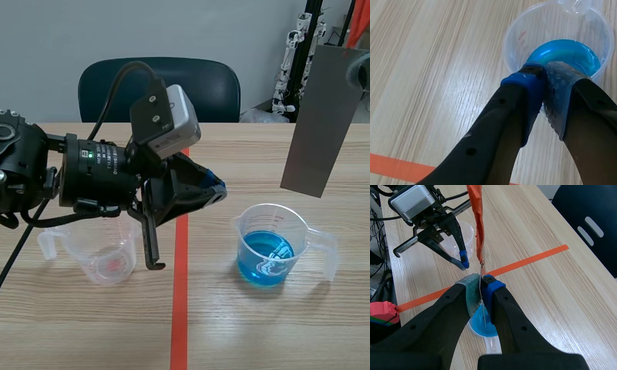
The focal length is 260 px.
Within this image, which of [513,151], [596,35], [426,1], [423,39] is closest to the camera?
[513,151]

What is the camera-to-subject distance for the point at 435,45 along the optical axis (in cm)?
37.2

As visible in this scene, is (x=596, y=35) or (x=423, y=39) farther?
(x=423, y=39)

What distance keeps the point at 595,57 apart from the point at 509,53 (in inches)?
3.39

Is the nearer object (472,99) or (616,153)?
(616,153)

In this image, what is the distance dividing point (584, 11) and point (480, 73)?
0.501 ft

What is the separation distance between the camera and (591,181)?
0.295ft

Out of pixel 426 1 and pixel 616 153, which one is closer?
pixel 616 153

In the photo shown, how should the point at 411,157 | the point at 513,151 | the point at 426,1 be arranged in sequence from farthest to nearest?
the point at 426,1 → the point at 411,157 → the point at 513,151

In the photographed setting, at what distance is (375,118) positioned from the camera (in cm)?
34.9

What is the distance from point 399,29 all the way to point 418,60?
0.252 ft

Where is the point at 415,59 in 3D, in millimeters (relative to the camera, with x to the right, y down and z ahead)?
(-108, -48, 372)

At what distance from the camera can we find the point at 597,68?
0.772ft

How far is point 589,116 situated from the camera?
85 mm

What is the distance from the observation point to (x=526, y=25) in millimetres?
239

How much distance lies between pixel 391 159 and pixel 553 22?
236 mm

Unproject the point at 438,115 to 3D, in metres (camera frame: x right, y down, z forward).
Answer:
(-0.065, 0.027, 0.321)

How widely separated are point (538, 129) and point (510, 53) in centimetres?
9.3

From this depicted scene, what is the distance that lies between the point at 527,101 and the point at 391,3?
422 mm

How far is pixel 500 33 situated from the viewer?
34.4 cm

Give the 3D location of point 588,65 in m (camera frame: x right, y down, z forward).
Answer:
(0.094, -0.026, 0.245)

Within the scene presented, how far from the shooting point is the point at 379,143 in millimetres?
330

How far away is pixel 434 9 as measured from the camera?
1.332ft
